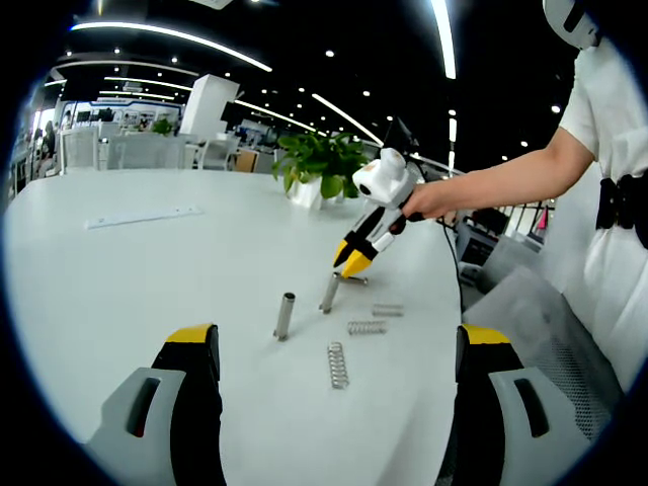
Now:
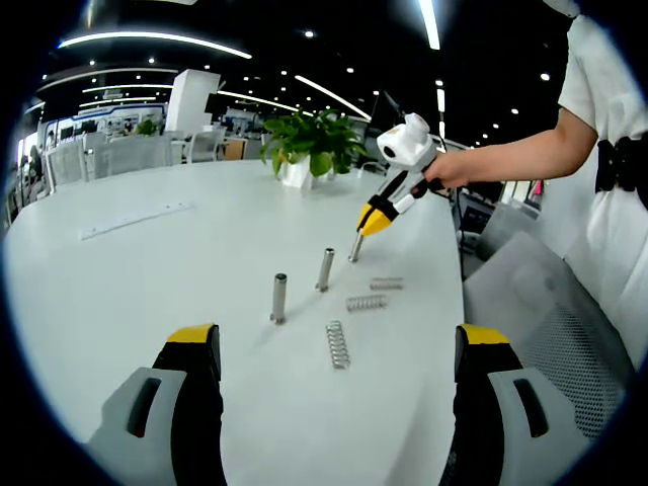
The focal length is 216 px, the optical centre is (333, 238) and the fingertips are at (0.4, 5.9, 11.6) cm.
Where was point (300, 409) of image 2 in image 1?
[297, 424]
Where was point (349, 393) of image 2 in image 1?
[346, 411]
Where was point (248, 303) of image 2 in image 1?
[253, 317]
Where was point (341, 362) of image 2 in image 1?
[340, 382]
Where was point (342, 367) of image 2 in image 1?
[341, 387]
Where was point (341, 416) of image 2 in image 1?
[337, 433]
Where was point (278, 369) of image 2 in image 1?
[279, 384]
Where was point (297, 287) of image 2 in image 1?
[301, 306]
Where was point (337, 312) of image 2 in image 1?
[339, 334]
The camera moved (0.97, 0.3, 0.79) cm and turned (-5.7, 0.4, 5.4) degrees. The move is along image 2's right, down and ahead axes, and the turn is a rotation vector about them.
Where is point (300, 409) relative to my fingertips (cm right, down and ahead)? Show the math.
Match in image 1: (297, 424)
Lens distortion: too large to triangulate
Depth by eye ≈ 12.7 cm
Right of the camera ≈ -2.6 cm
Down from the camera ≈ 13.3 cm
From the fingertips = (right, down, depth) − fingertips = (-2.6, 13.3, 12.7) − (0.4, 5.9, 11.6) = (-3.0, 7.4, 1.1) cm
Between the fingers? no
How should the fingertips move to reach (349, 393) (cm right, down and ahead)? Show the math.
Match in image 1: (346, 411)
Lens distortion: too large to triangulate
Depth by eye ≈ 14.9 cm
Right of the camera ≈ 1.4 cm
Down from the camera ≈ 13.2 cm
From the fingertips = (right, down, depth) − fingertips = (1.4, 13.2, 14.9) − (0.4, 5.9, 11.6) = (1.0, 7.3, 3.3) cm
Between the fingers? no
